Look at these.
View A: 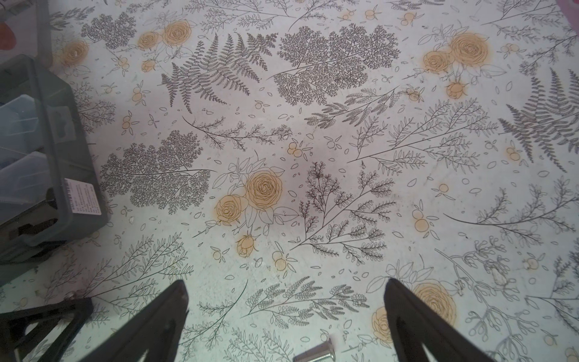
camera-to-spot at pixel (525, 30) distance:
237 millimetres
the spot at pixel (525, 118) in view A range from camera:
212 millimetres
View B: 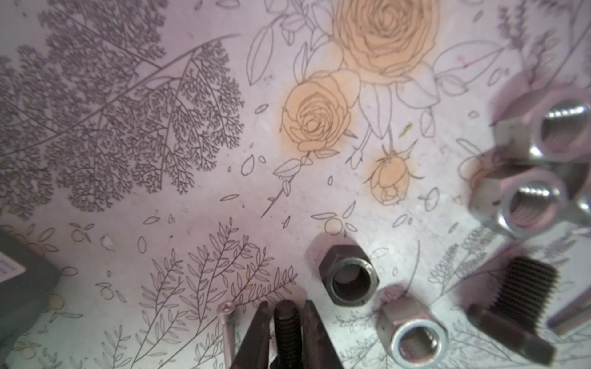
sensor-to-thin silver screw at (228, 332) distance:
95 millimetres
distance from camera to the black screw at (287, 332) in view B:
84 millimetres
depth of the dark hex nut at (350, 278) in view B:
89 millimetres
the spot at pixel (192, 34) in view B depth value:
76 millimetres
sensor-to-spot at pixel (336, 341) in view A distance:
178 millimetres
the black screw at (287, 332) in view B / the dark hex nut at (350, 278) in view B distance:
33 millimetres
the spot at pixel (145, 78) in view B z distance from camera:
78 millimetres
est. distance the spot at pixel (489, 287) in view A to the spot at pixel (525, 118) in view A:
168 millimetres
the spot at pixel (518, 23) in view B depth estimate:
73 millimetres
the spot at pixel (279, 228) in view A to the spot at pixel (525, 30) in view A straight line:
357 millimetres
